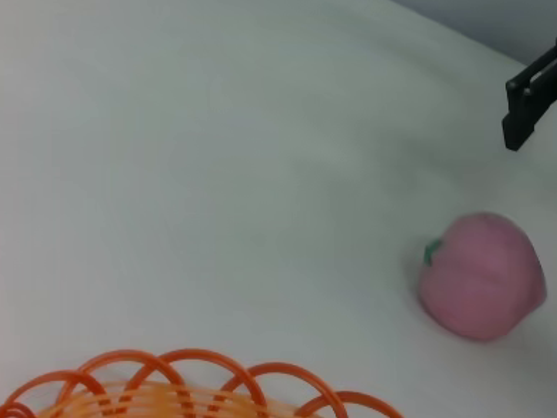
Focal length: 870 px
Using depth, how far is the table at (x=379, y=62) from point (x=464, y=298)?
A) 17.0 cm
B) 31.1 cm

B

What depth would a depth sensor at the camera report for point (x=354, y=47)?
A) 69.8 cm
B) 114.8 cm

A

How much distance separates the camera from the table at (x=379, y=62)?
A) 117.3 cm
B) 68.9 cm
C) 199.7 cm
D) 340.0 cm

B

For this image, determine the depth of point (x=274, y=324).
A) 39.0 cm
B) 85.0 cm

A

